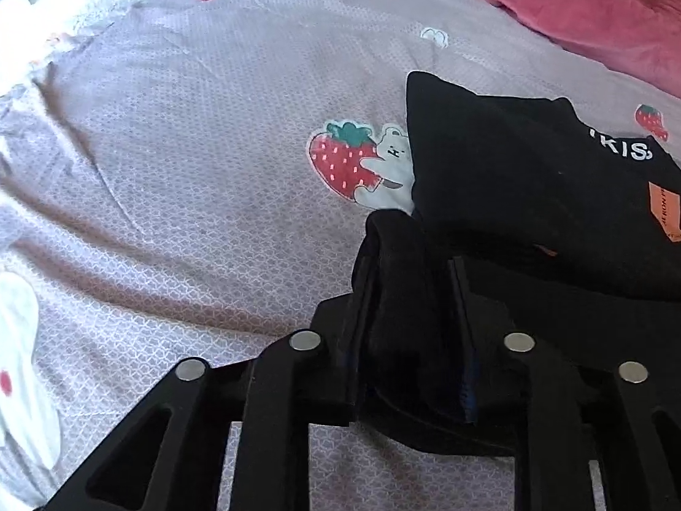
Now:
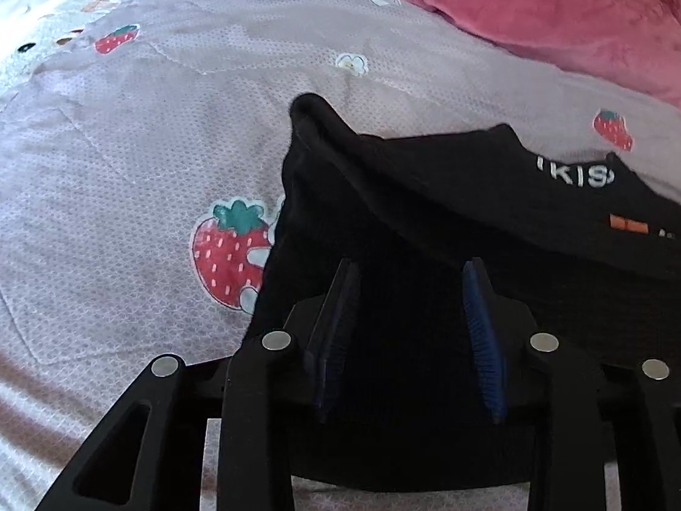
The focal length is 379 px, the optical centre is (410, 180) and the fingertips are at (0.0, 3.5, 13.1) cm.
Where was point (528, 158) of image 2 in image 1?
[582, 128]
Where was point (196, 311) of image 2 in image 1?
[315, 198]
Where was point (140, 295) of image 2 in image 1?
[261, 181]
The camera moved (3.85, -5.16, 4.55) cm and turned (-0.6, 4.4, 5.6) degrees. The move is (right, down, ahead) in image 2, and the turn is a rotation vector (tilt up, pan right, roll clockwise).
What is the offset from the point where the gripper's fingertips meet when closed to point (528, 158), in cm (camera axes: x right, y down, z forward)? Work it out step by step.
Same point in image 1: (582, 128)
Lens distortion: too large to triangulate
Depth: about 30.9 cm
Right of the camera: about 10.0 cm
Down from the camera: about -1.9 cm
From the fingertips = (right, down, depth) - fingertips = (10.0, -1.9, 30.9) - (0.0, 3.5, 13.1) = (10.0, -5.4, 17.8) cm
Between the fingers? no
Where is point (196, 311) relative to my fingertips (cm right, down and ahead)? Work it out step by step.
Same point in image 1: (315, 198)
Lens distortion: too large to triangulate
Depth: about 15.9 cm
Right of the camera: about -10.6 cm
Down from the camera: about 6.5 cm
From the fingertips = (right, down, depth) - fingertips = (-10.6, 6.5, 15.9) - (0.0, 3.5, 13.1) = (-10.6, 3.0, 2.8) cm
Between the fingers? no
